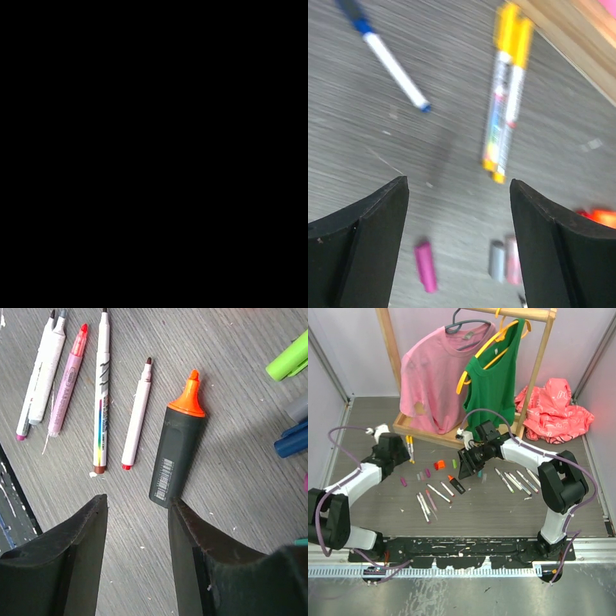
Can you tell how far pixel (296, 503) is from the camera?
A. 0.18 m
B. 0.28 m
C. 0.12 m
A.
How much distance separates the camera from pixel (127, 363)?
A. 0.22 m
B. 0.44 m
A.
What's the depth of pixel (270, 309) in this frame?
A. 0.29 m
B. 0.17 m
B.
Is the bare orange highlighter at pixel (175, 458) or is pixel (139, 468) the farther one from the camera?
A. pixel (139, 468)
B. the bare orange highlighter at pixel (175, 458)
A.
